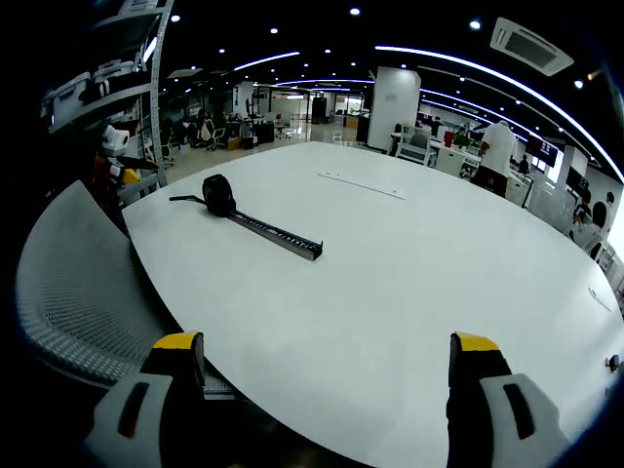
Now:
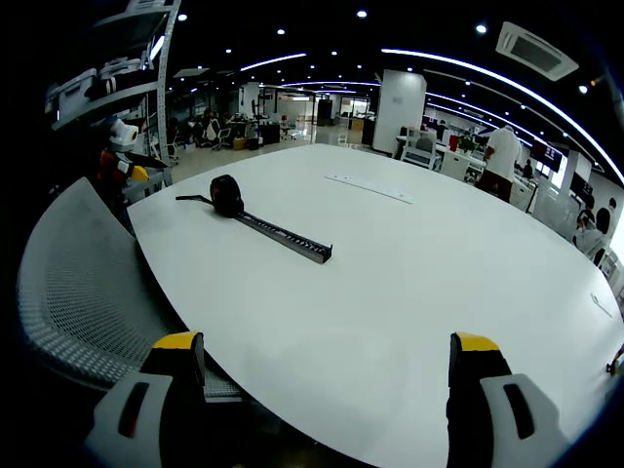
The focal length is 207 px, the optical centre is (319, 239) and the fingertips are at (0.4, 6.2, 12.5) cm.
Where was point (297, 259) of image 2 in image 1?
[290, 258]
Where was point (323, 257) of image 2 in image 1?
[313, 254]
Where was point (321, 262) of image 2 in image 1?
[312, 259]
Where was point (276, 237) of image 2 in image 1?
[267, 235]
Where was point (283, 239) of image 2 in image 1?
[274, 237]
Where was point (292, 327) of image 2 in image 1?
[285, 325]
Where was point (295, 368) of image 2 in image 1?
[289, 367]
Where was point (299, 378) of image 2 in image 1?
[293, 378]
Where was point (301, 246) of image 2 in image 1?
[292, 243]
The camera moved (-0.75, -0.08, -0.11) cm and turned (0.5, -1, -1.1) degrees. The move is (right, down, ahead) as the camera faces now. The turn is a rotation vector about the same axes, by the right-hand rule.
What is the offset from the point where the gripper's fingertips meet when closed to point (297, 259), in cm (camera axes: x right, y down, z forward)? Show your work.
Same point in image 1: (290, 258)
Lens distortion: small
Without the rotation = (290, 258) rotated by (-0.5, 1, 1.1) degrees = (293, 259)
Disparity in x = 293 - 297 = -4 px, too small to triangulate
Estimated depth ≈ 34.0 cm
Right of the camera ≈ -3.5 cm
Down from the camera ≈ 3.4 cm
From the fingertips = (right, down, depth) - fingertips = (-3.5, 3.4, 34.0) - (0.4, 6.2, 12.5) = (-3.9, -2.8, 21.5) cm
Between the fingers? no
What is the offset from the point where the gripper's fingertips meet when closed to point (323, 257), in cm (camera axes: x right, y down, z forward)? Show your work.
Same point in image 1: (313, 254)
Lens distortion: small
Without the rotation = (313, 254) rotated by (-0.5, 1, 1.1) degrees = (316, 256)
Disparity in x = 316 - 323 = -7 px, too small to triangulate
Estimated depth ≈ 33.2 cm
Right of the camera = (x - centre x) * depth / focal length = (323 - 319) * 33.2 / 207 = 0.6 cm
Down from the camera = (y - centre y) * depth / focal length = (257 - 239) * 33.2 / 207 = 2.9 cm
From the fingertips = (right, down, depth) - fingertips = (0.6, 2.9, 33.2) - (0.4, 6.2, 12.5) = (0.2, -3.3, 20.7) cm
Between the fingers? no
